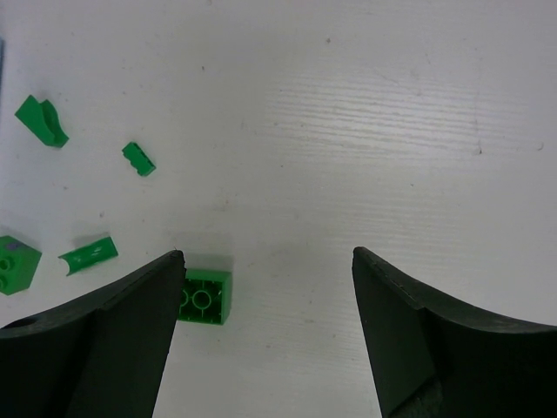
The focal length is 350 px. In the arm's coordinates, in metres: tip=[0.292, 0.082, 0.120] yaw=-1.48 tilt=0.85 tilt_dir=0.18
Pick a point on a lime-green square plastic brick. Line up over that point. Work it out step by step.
Lime-green square plastic brick: at (20, 259)
Where the gripper would land: (287, 235)
Offset right in the image ~ -0.192 m
Offset up in the image ~ -0.016 m
Image right, in the arm's axes = (cos(yaw), sin(yaw)) = (cos(-1.48), sin(-1.48)) = (0.091, -0.996)
Image up, in the arm's axes = (-sin(yaw), cos(yaw)) = (0.996, 0.091)
Move = offset right * image right + offset up * image up = -0.192 * (0.091, -0.996) + (-0.016) * (0.996, 0.091) = (-0.033, 0.190) m
Target = tip + move = (0.292, 0.082) + (-0.033, 0.190) = (0.259, 0.272) m
Length of the move = sqrt((-0.033)**2 + 0.190**2) = 0.193 m
Already lined up (within 0.02 m)? 0.193 >= 0.02, so no
